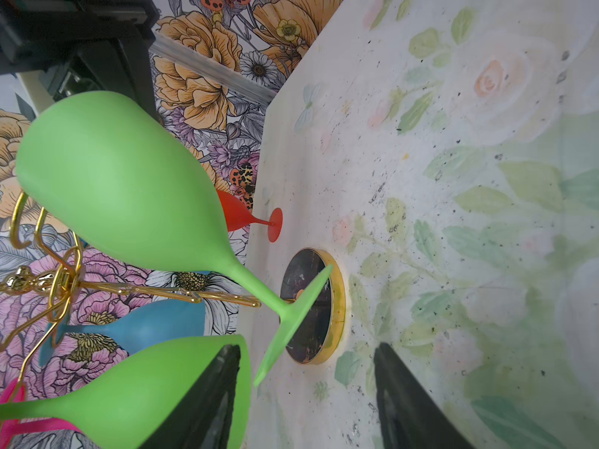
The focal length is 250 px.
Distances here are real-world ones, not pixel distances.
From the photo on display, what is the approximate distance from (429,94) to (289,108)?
433 mm

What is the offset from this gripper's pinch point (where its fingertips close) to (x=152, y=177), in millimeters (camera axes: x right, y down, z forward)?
(-75, -70, 32)

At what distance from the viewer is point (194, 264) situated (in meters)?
0.144

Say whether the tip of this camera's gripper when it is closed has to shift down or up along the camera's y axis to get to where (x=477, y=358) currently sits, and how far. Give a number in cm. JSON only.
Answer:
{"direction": "down", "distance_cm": 4.7}

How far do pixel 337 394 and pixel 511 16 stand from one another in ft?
1.324

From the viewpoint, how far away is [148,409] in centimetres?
16.9

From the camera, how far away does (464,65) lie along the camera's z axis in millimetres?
240

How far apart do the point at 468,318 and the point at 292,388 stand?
0.973 feet

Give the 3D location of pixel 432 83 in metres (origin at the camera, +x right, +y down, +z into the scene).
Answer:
(0.148, -0.146, 0.270)

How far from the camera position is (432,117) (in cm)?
26.3

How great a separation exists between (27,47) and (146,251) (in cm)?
11.6

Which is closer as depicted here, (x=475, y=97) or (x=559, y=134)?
(x=559, y=134)

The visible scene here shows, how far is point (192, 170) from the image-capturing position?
14.3 cm

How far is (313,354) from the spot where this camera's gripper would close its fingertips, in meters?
0.265

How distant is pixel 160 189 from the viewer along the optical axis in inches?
5.08

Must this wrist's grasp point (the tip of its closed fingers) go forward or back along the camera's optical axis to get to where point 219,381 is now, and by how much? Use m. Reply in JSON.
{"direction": "back", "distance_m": 0.017}

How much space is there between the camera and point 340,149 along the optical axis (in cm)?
40.5

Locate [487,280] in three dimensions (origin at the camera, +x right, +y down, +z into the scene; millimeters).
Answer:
(147, 41, 195)

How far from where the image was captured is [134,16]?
17.7 cm

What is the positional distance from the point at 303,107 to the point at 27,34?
0.487 m

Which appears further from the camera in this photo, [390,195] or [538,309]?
[390,195]

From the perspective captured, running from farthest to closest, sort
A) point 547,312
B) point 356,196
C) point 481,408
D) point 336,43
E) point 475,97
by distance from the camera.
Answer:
point 336,43 > point 356,196 > point 475,97 > point 481,408 > point 547,312

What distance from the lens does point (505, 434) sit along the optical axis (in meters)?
0.171

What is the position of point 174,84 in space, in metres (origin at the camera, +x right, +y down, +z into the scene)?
(-0.365, -0.385, 0.738)

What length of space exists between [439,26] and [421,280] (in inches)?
10.48

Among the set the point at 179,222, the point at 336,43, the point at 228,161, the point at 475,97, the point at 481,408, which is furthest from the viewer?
the point at 228,161

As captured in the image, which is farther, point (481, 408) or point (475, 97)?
point (475, 97)
